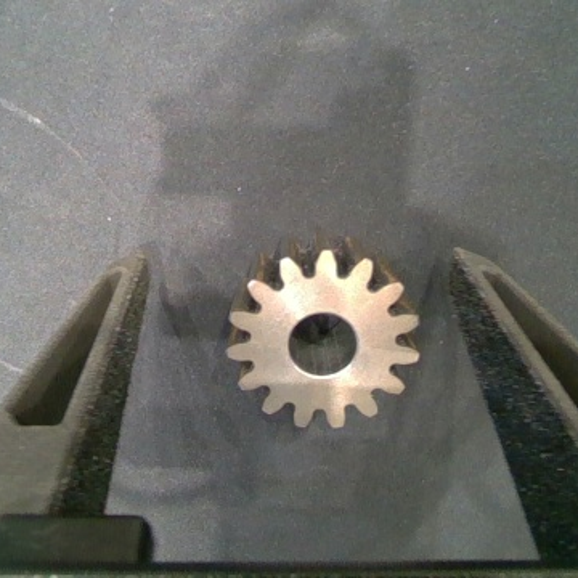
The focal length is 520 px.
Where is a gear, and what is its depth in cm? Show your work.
Location: (355, 331)
Edges: (229, 337), (414, 329)
Size in the image = sqrt((414 - 229)^2 + (337 - 329)^2) = 185 px
Actual size ≈ 3.8 cm
Distance = focal length * actual size / size in the image = 520 * 3.8 / 185 = 10.7 cm
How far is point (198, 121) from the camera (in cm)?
12.3
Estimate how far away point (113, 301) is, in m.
0.105
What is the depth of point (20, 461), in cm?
7.2
